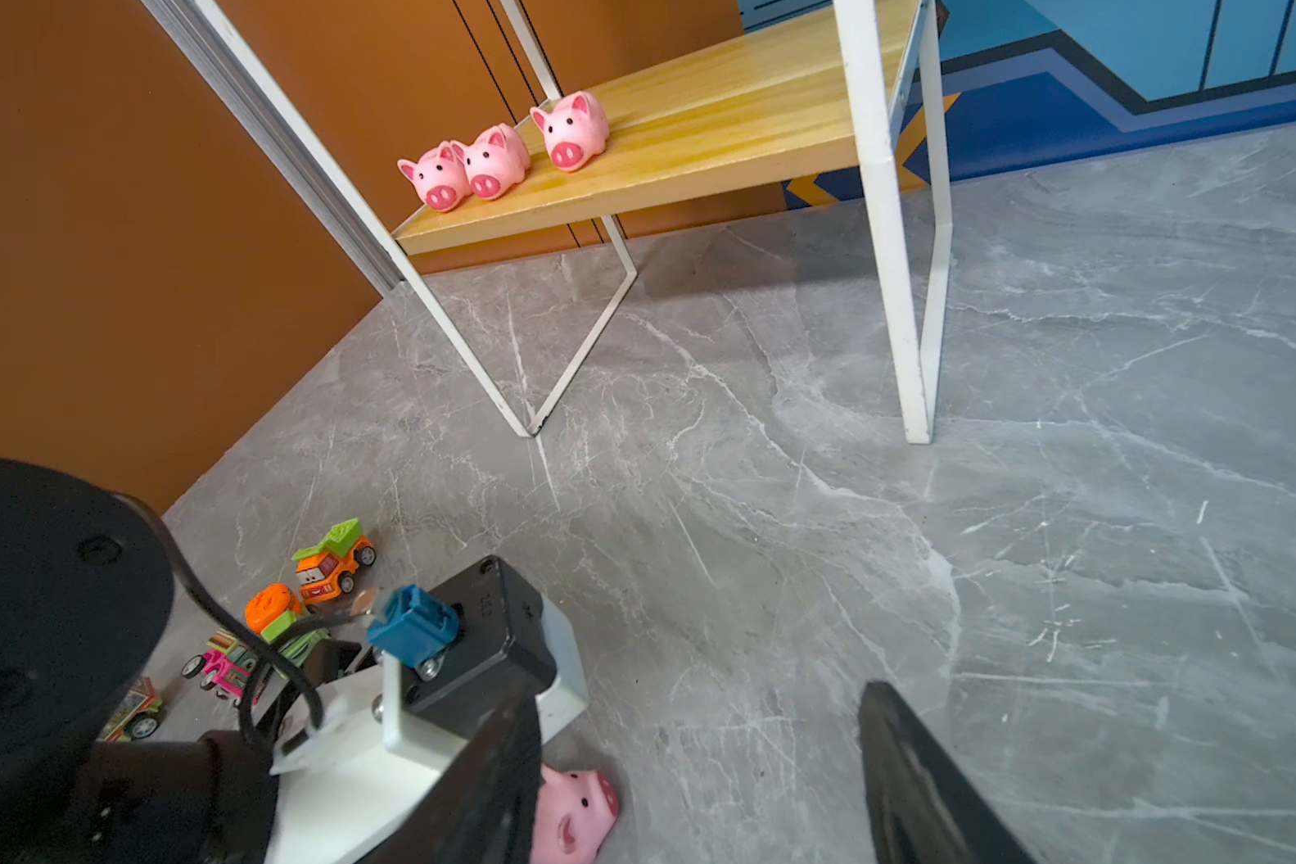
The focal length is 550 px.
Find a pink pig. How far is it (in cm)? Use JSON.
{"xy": [573, 125], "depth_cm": 27.9}
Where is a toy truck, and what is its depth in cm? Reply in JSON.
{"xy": [332, 562], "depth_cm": 36.6}
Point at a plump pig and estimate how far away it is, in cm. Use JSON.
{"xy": [436, 173], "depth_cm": 31.5}
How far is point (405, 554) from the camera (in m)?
0.386
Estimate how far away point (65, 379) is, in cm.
52.7
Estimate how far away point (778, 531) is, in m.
0.292
